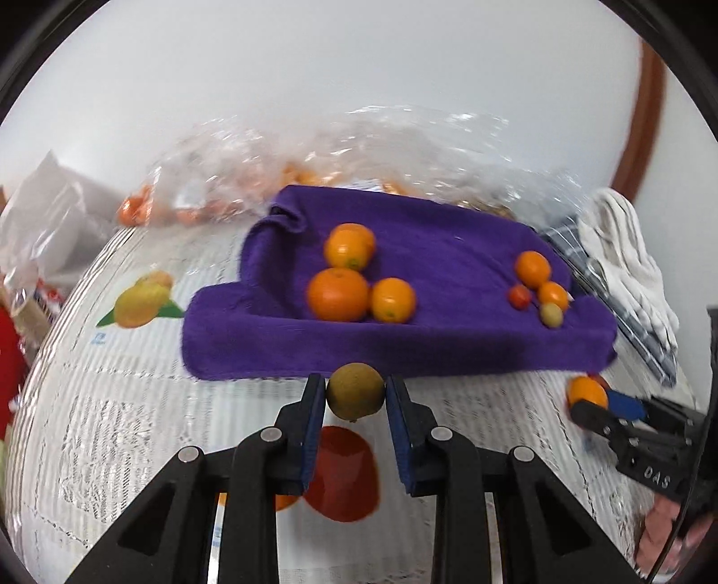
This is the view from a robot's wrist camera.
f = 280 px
sensor-to-purple towel located at (431, 342) distance	0.151 m
the small brown-green fruit located at (356, 390) or the surface at (232, 331) nearer camera	the small brown-green fruit located at (356, 390)
spatial distance the purple towel located at (431, 342) to the small brown-green fruit located at (356, 390)	0.060 m
depth of the surface at (244, 298)	0.140 m
